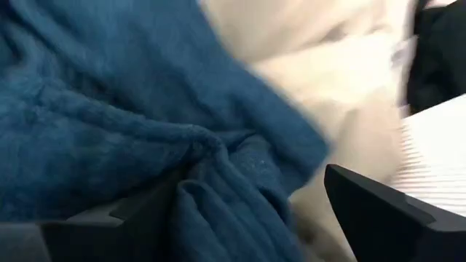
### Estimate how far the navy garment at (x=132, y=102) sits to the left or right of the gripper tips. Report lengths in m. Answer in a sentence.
The off-center distance of the navy garment at (x=132, y=102) from the gripper centerline is 0.050m to the left.

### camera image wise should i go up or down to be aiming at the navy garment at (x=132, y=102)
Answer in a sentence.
To line up on the navy garment at (x=132, y=102), the camera view shows the gripper should go up.

